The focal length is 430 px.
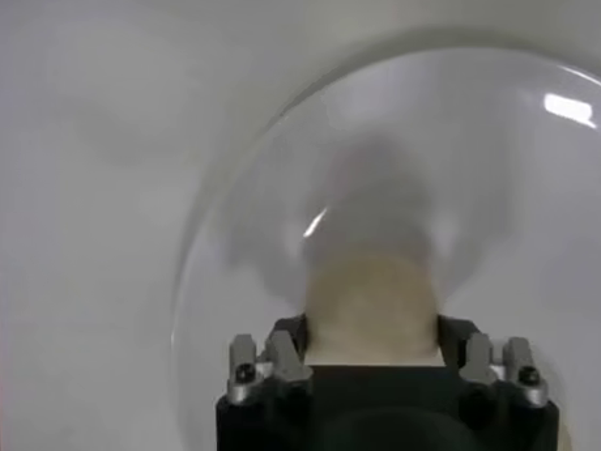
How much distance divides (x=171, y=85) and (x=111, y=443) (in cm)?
20.1

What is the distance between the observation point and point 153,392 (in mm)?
249

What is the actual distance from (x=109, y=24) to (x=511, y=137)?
0.746 ft

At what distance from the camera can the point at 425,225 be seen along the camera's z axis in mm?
231

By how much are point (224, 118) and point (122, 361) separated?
0.146 m

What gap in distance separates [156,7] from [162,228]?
0.400ft

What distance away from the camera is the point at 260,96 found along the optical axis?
242mm

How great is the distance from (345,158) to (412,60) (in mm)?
59

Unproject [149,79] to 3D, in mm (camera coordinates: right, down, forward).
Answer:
(-82, -81, 246)

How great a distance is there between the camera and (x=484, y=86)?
0.206 metres

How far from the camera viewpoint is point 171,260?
247 millimetres

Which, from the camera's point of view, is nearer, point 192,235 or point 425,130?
point 425,130

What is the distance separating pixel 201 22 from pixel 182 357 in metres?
0.183

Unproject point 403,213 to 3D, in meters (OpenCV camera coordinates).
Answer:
(0.056, -0.006, 0.230)

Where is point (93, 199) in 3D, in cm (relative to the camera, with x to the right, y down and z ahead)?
(-11.3, -1.4, 24.9)

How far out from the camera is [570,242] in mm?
224

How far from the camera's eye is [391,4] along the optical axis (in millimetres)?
235

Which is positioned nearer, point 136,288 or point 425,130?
point 425,130

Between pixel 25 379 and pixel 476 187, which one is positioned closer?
pixel 476 187

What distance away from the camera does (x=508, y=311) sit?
9.05 inches

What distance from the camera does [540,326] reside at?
229 mm
